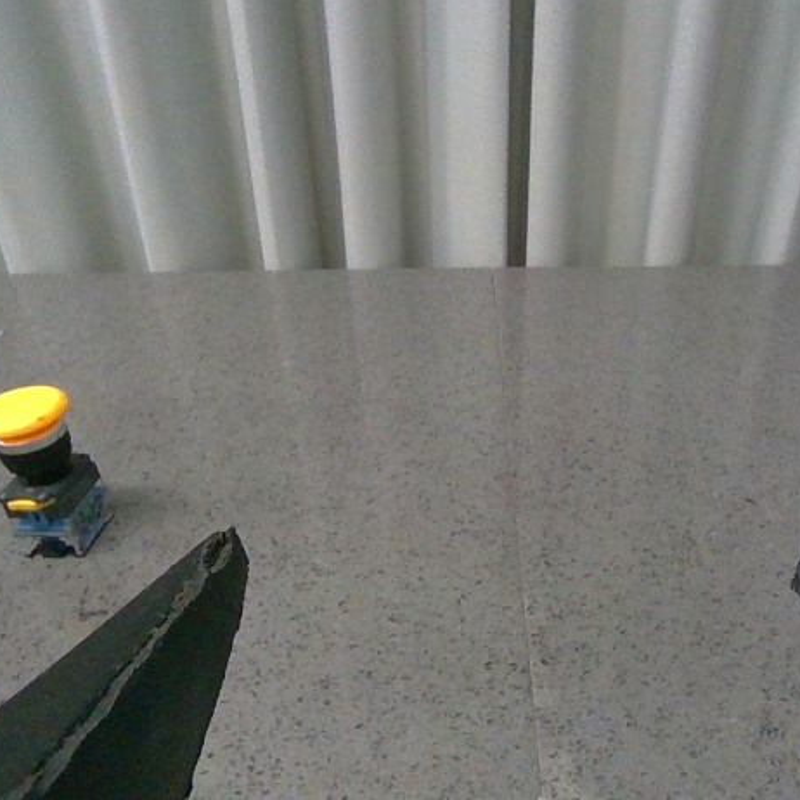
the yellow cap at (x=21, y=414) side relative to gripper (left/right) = left
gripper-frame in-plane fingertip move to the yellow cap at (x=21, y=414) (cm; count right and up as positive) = [-19.1, -8.6]
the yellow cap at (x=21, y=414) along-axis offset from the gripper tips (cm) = 17.3
